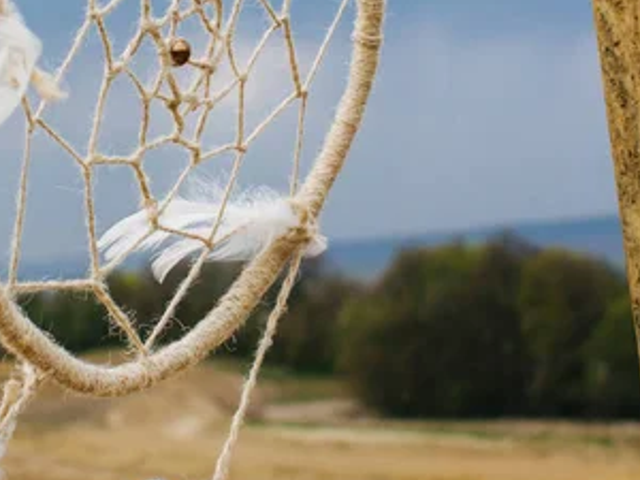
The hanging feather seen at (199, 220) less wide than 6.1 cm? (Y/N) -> Y.
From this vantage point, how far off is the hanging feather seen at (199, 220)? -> Roughly 73.8 cm.
